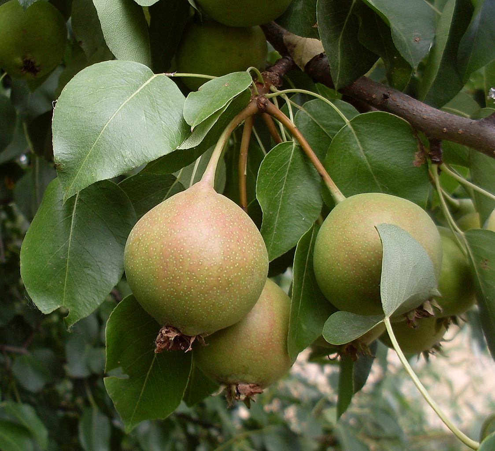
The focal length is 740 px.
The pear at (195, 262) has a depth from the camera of 0.276 m.
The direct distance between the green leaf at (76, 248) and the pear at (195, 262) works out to 0.071 m.
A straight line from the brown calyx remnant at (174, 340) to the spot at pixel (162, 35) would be 0.150 m long.
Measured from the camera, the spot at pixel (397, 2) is 0.338 m away.
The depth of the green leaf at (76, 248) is 0.321 m.
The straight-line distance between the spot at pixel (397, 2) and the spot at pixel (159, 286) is 0.172 m.
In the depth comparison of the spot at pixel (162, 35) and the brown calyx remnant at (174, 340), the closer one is the brown calyx remnant at (174, 340).
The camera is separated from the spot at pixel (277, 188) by 0.335 m.
